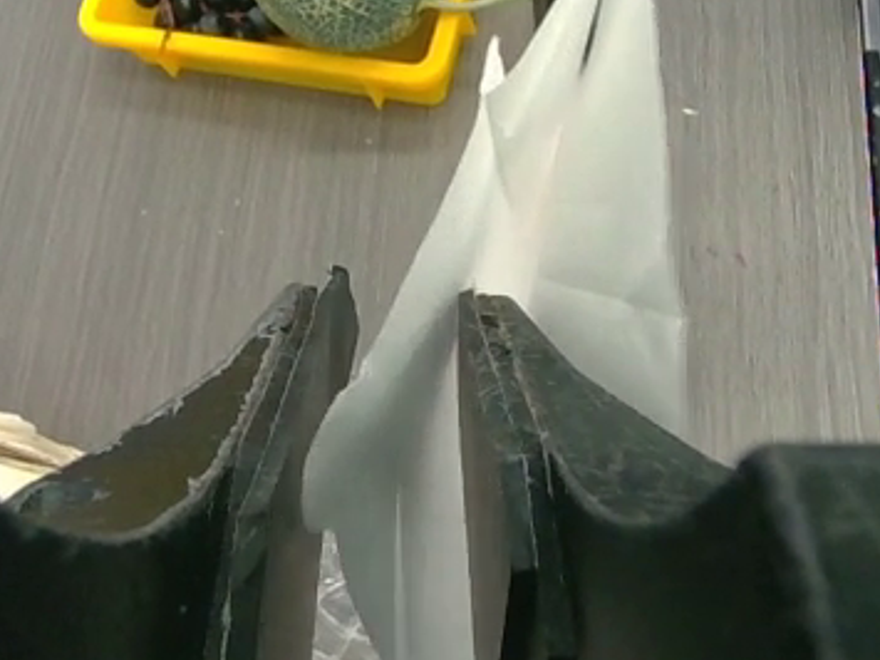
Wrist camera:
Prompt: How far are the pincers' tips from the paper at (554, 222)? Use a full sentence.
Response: Measured at the fingertips, my distance to the paper at (554, 222) is 27 mm.

